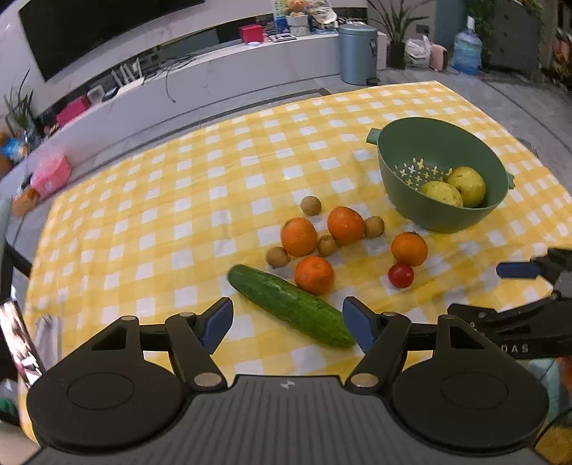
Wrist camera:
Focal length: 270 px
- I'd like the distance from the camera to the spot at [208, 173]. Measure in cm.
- 44.8cm.
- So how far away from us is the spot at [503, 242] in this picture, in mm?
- 297mm.
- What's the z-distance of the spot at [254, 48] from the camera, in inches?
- 52.2in.
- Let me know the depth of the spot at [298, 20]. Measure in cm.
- 133.8cm.
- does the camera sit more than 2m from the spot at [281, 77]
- No.
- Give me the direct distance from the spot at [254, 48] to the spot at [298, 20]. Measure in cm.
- 39.7cm.
